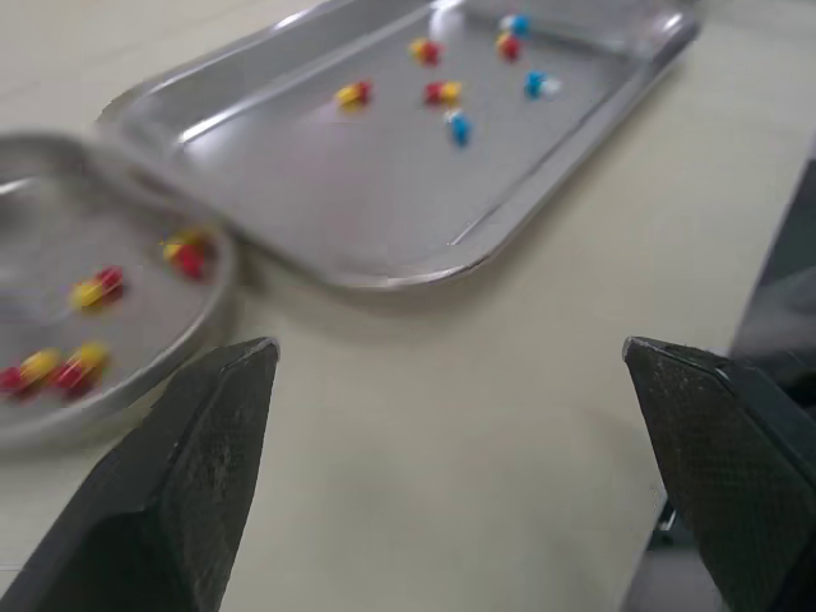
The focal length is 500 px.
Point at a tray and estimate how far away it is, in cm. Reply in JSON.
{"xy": [194, 130], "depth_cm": 26.3}
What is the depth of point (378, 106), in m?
0.278
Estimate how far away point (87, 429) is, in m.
0.139
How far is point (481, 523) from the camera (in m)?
0.131
